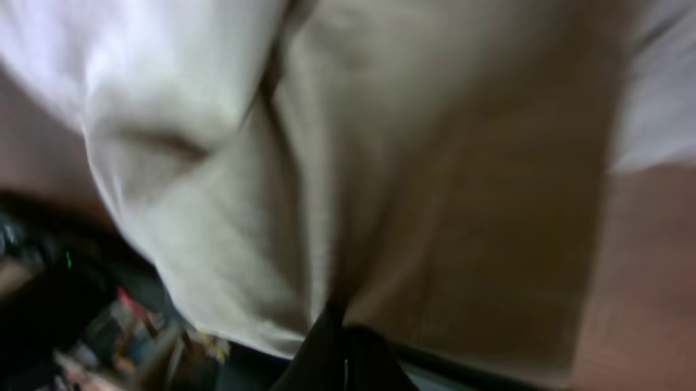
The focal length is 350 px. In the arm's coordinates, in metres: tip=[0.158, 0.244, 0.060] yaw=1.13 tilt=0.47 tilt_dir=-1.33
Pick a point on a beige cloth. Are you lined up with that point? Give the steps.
Beige cloth: at (381, 185)
Spot straight below the gripper: (402, 188)
Gap right in the picture ≈ -0.008 m
Gap up in the picture ≈ 0.001 m
Picture right, in the arm's axes = (cos(yaw), sin(yaw)) = (cos(1.13), sin(1.13)) = (0.427, 0.904)
Picture up, in the arm's axes = (-sin(yaw), cos(yaw)) = (-0.904, 0.427)
Move = gap right × picture right + gap up × picture up = -0.008 × (0.427, 0.904) + 0.001 × (-0.904, 0.427) = (-0.004, -0.007) m
Goal = tip + move = (0.158, 0.244) + (-0.004, -0.007) = (0.154, 0.237) m
Length of the move = √((-0.004)² + (-0.007)²) = 0.008 m
Lined up (within 0.02 m)? 0.008 < 0.02, so yes
